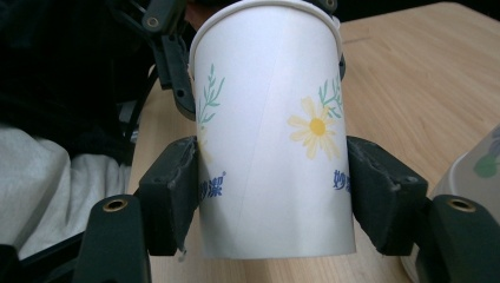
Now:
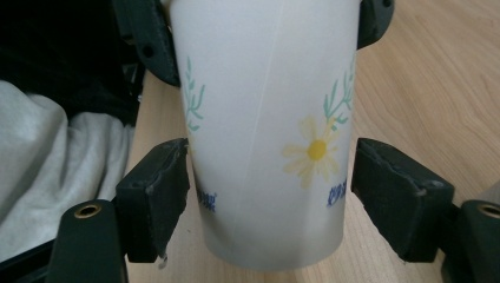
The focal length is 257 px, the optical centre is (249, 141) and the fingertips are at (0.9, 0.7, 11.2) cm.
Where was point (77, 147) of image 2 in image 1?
[78, 187]
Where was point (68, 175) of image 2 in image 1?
[73, 212]
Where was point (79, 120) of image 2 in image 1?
[79, 162]
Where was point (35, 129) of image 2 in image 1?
[45, 170]
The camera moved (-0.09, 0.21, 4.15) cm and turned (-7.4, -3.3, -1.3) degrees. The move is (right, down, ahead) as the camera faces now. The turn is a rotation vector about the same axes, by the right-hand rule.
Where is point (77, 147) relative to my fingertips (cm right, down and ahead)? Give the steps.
Same point in image 1: (78, 187)
Lens distortion: small
Without the rotation = (78, 187) rotated by (7.4, 3.3, 1.3) degrees = (100, 149)
Disparity in x = 100 − 77 = 23 px
Pixels from centre = 100 − 249 = -149 px
Depth = (focal length × move right − pixels from centre × move ahead) / disparity = (257 × (-0.09) − (-149) × 4.15) / 23 = (-23.13 − (-618.35)) / 23 = 595.22 / 23 = 25.9 cm
Right of the camera ≈ -17.5 cm
Down from the camera ≈ 0.7 cm
Offset = (right, down, depth) − fingertips = (-17.5, 0.7, 25.9) − (0.9, 0.7, 11.2) = (-18.4, 0.0, 14.7) cm
Between the fingers? no
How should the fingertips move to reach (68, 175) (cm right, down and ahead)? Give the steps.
Same point in image 1: (73, 212)
Lens distortion: small
Without the rotation = (73, 212) rotated by (7.4, 3.3, 1.3) degrees = (97, 172)
Disparity in x = 97 − 68 = 29 px
Pixels from centre = 97 − 249 = -152 px
Depth = (focal length × move right − pixels from centre × move ahead) / disparity = (257 × (-0.09) − (-152) × 4.15) / 29 = (-23.13 − (-630.8)) / 29 = 607.67 / 29 = 21.0 cm
Right of the camera = (x − centre x) × depth / focal length = (68 − 249) × 21.0 / 257 = -14.8 cm
Down from the camera = (y − centre y) × depth / focal length = (175 − 141) × 21.0 / 257 = 2.8 cm
Offset = (right, down, depth) − fingertips = (-14.8, 2.8, 21.0) − (0.9, 0.7, 11.2) = (-15.7, 2.1, 9.8) cm
Between the fingers? no
